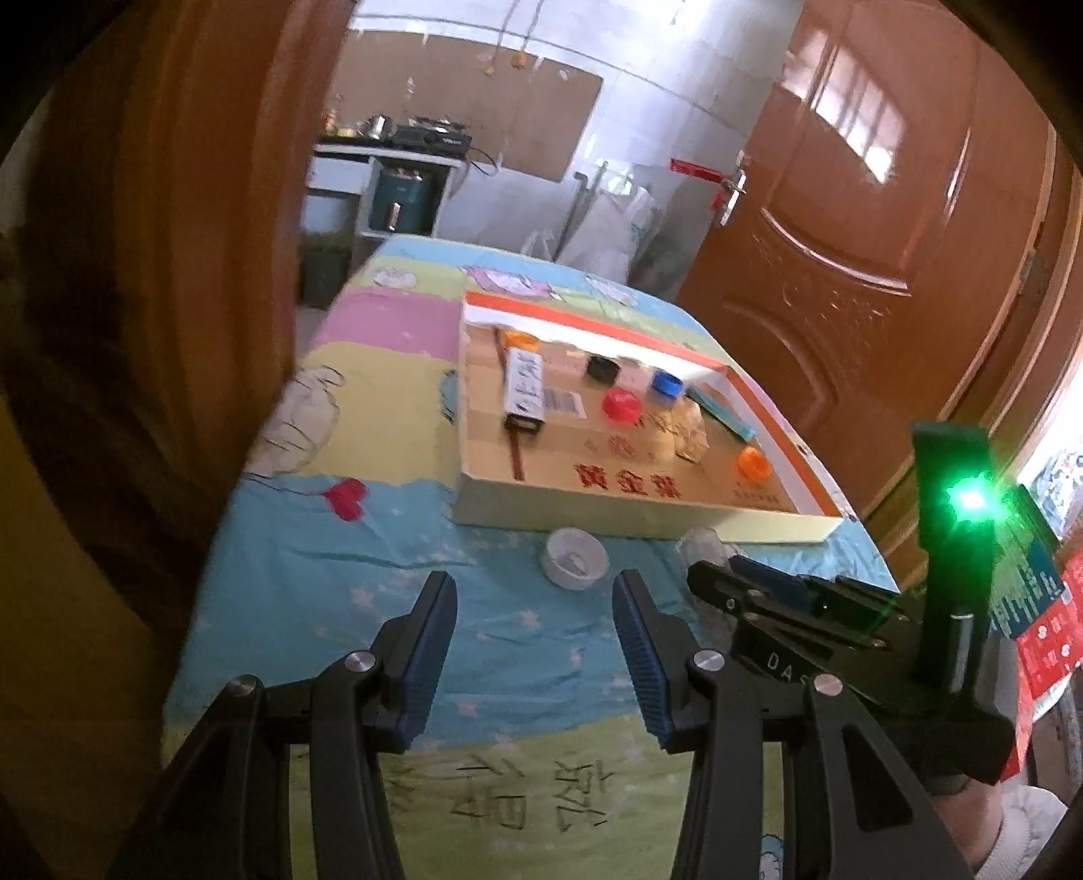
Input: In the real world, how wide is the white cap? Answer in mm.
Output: 31
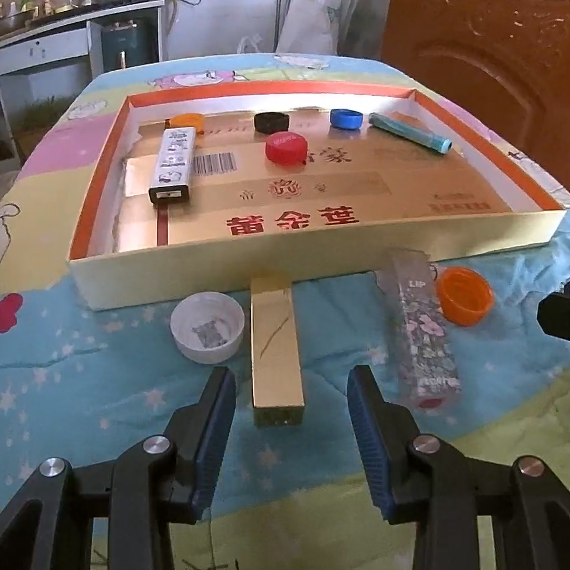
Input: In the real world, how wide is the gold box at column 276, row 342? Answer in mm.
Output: 18
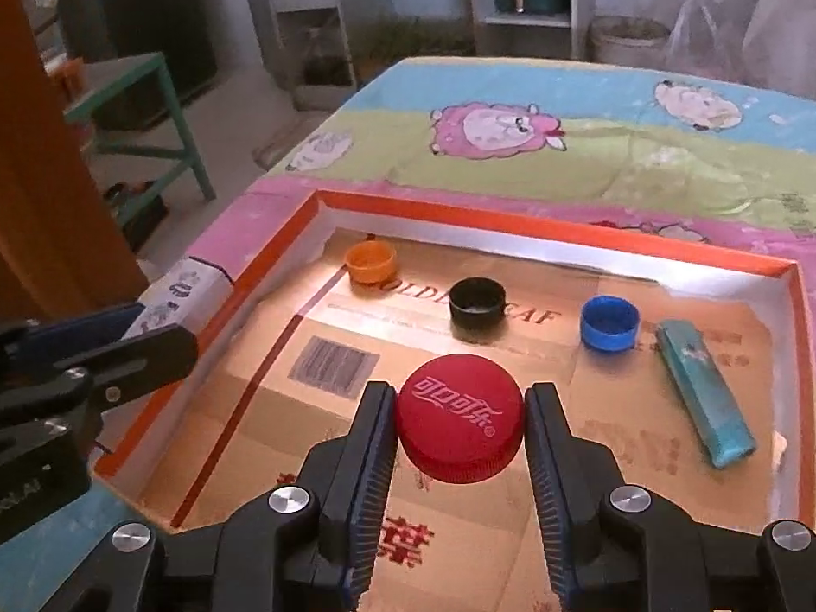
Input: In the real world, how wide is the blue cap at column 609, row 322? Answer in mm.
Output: 30
